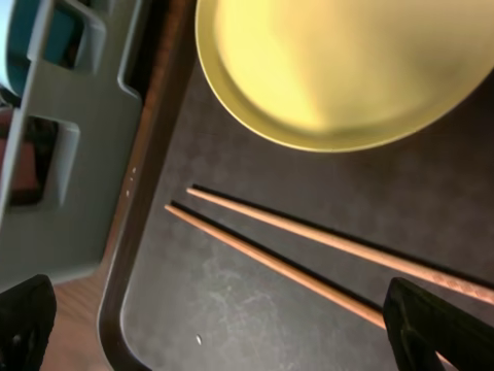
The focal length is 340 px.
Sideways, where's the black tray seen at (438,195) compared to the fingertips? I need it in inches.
right: 5.2
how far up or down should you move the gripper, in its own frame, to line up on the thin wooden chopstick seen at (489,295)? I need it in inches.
down: 2.5
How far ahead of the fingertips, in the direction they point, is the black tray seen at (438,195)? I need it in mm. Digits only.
106
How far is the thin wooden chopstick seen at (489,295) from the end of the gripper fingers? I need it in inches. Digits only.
7.2
